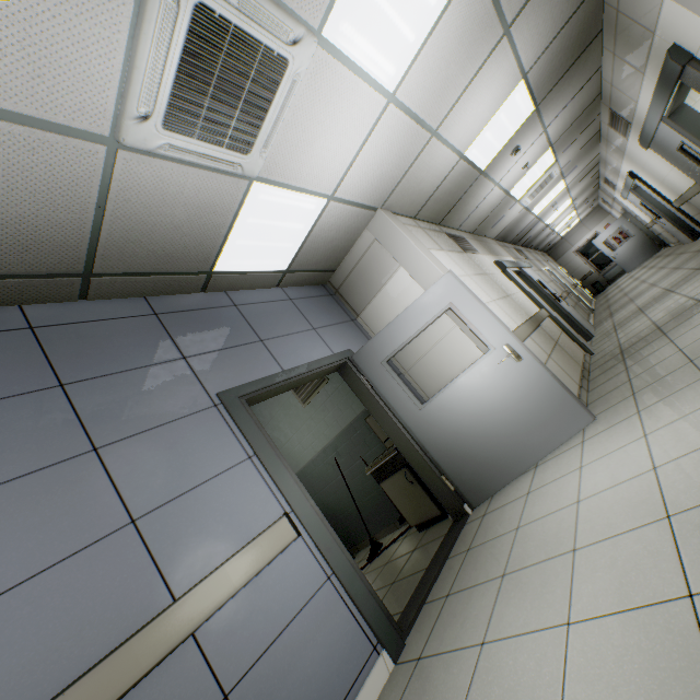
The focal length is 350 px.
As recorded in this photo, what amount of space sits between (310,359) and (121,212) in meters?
2.05

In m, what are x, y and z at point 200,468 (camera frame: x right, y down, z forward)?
(-1.00, 0.79, 2.34)

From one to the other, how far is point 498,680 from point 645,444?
5.84ft

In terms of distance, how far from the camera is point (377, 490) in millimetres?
5199

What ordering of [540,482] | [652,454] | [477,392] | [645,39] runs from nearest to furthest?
[652,454]
[540,482]
[477,392]
[645,39]

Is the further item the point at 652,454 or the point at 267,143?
the point at 267,143

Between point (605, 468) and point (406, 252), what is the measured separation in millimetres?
2920

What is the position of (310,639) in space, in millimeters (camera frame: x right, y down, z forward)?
(-235, 1703, 2061)

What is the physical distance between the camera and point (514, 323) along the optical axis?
4.60m

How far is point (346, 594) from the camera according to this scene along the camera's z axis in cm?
235

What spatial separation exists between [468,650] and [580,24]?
6052 mm

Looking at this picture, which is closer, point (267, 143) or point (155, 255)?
point (267, 143)

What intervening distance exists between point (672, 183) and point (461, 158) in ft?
18.9

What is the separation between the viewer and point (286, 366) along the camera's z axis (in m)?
3.45

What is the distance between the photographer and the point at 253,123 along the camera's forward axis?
234 centimetres

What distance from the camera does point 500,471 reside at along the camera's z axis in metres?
3.47

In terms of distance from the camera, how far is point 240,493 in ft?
7.81

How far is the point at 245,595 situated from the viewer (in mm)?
2020

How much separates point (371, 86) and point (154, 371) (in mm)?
2809

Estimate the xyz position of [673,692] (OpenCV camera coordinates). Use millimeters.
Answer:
(978, 1037, 1059)

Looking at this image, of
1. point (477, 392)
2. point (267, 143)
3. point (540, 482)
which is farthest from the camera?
point (477, 392)

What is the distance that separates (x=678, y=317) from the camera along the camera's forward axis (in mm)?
4371

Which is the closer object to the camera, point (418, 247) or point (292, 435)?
point (418, 247)
